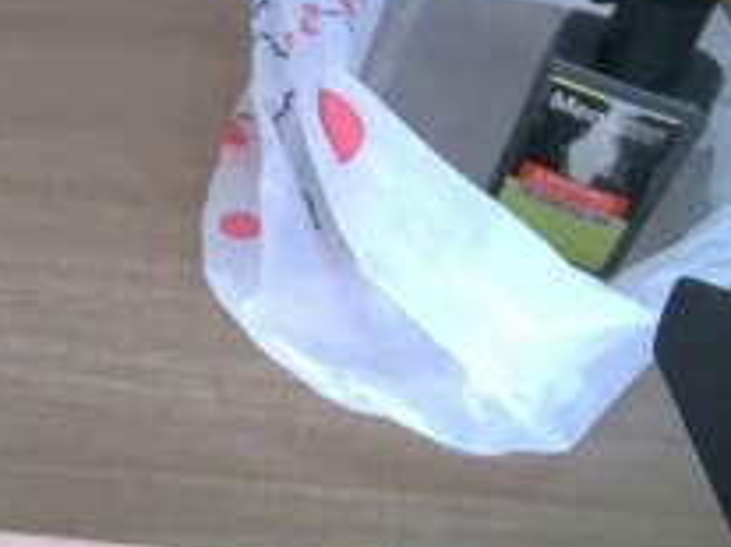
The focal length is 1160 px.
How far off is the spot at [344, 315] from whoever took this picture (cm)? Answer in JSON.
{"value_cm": 42}

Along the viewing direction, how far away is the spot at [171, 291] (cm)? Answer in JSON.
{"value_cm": 47}

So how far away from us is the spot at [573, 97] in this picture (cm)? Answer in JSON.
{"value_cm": 45}

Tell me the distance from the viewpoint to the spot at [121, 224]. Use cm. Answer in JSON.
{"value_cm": 49}

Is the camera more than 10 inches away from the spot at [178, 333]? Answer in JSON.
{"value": true}

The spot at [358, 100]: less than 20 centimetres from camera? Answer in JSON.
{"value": false}

